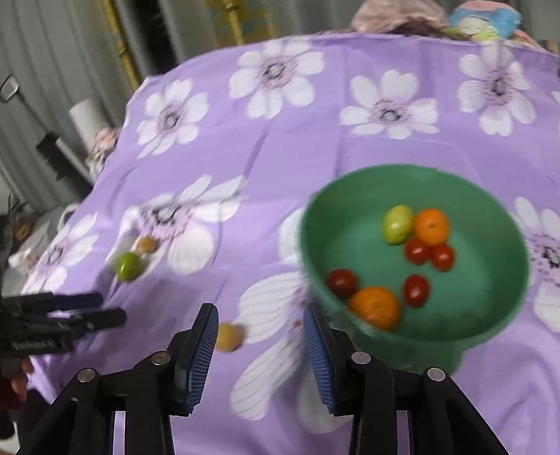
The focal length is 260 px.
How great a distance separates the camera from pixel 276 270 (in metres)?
0.262

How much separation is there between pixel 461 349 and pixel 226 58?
0.762 metres

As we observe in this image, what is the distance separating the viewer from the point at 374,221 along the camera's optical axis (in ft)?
0.936

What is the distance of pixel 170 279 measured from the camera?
30.0 cm

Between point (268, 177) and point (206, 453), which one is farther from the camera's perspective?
point (268, 177)

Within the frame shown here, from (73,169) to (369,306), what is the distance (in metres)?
1.620

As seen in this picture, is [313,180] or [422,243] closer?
[422,243]

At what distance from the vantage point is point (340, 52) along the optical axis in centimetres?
52.3

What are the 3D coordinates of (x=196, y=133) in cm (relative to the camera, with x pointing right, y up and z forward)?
(-22.0, 25.5, 64.0)

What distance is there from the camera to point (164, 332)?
0.240 metres

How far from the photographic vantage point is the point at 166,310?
10.33 inches

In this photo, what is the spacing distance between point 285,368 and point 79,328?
0.159 metres

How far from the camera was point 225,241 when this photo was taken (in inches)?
12.95

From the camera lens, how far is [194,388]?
67 millimetres

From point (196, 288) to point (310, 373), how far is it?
0.170 m

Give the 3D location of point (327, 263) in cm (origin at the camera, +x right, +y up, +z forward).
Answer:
(4.7, -3.5, 25.1)

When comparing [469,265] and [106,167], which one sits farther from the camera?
[106,167]

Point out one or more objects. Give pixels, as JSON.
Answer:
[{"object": "green bowl", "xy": [487, 223]}]
